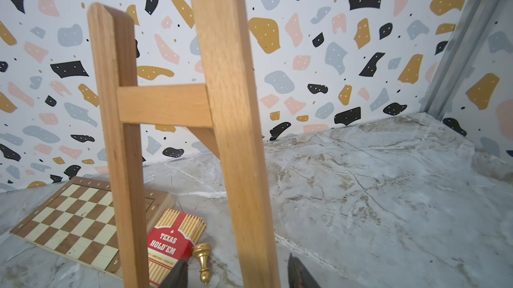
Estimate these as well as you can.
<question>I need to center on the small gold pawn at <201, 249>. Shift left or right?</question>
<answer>Left.</answer>
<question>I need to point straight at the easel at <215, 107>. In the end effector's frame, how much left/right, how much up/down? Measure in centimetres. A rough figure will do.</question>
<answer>Left: 1 cm and up: 7 cm.</answer>
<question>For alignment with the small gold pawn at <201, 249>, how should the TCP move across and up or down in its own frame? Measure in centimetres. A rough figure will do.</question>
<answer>Left: 5 cm and down: 11 cm.</answer>
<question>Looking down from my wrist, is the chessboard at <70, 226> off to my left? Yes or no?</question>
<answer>Yes.</answer>
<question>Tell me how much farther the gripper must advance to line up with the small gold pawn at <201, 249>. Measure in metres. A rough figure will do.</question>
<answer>Around 0.10 m.</answer>
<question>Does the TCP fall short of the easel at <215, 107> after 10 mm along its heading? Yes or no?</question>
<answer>Yes.</answer>
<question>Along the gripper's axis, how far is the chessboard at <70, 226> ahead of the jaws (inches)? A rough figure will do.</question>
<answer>Around 6 in.</answer>
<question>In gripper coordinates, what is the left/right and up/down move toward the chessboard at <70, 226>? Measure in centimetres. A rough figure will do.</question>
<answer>Left: 26 cm and down: 13 cm.</answer>
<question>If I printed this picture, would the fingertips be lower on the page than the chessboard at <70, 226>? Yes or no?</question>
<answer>Yes.</answer>
